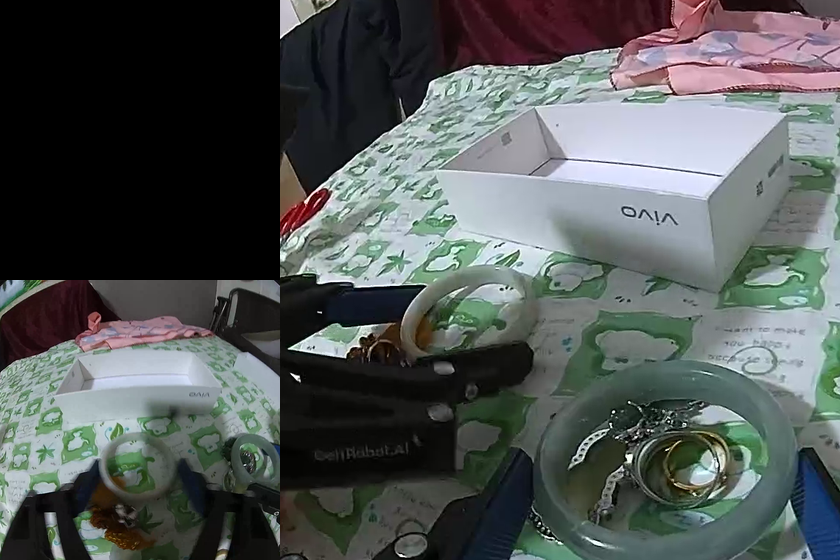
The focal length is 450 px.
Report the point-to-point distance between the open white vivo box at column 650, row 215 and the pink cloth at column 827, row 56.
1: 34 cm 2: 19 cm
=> 1
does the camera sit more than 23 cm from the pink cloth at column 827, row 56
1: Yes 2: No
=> 1
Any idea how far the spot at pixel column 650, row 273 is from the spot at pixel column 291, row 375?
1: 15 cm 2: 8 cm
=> 1
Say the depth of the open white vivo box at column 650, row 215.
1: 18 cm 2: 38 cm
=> 1
